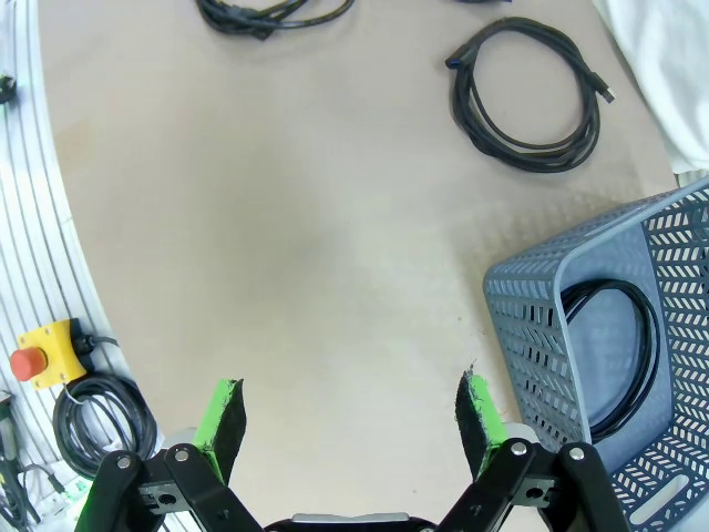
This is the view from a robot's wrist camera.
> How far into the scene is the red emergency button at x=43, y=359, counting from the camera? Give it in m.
0.364
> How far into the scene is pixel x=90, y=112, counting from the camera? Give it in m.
0.290
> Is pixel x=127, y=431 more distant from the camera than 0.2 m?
yes
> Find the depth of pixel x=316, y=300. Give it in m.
0.316
